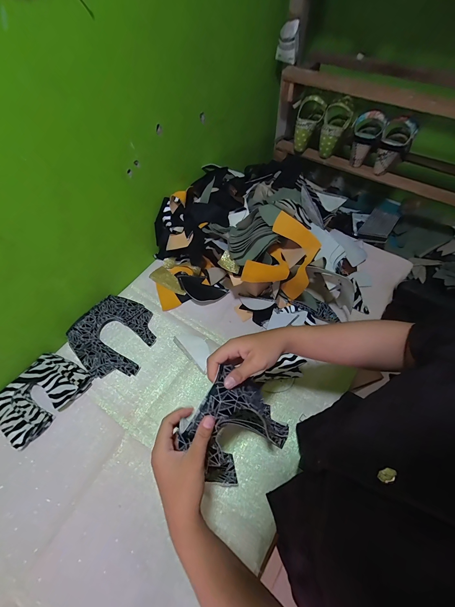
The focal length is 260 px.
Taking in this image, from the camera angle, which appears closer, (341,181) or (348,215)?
(348,215)

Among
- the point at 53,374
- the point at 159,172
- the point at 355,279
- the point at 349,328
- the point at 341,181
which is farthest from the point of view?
the point at 341,181

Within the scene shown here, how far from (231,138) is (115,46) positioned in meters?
0.381

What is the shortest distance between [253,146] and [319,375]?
70.1 cm

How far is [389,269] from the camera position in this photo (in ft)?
2.449

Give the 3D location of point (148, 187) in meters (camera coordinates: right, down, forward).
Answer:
(-0.189, -0.280, 0.634)

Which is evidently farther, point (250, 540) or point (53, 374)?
point (53, 374)

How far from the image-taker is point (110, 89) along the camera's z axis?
459 mm

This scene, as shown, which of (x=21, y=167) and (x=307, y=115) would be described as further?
(x=307, y=115)

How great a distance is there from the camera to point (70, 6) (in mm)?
361

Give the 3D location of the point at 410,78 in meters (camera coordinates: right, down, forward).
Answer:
(0.489, -0.601, 0.703)

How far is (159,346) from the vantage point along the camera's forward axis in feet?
2.102

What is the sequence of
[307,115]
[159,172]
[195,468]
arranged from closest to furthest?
[195,468] < [159,172] < [307,115]

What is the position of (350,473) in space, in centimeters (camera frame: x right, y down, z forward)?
(10.9, 15.1, 23.4)

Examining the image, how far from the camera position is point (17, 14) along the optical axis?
0.324m

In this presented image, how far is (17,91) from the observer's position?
14.24 inches

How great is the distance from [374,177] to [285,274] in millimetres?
483

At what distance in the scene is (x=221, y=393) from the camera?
1.123 feet

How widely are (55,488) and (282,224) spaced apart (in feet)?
2.291

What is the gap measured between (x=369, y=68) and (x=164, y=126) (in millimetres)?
643

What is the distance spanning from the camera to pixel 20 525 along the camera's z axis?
1.530 ft

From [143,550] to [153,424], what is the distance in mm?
197

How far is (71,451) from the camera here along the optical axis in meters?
0.532
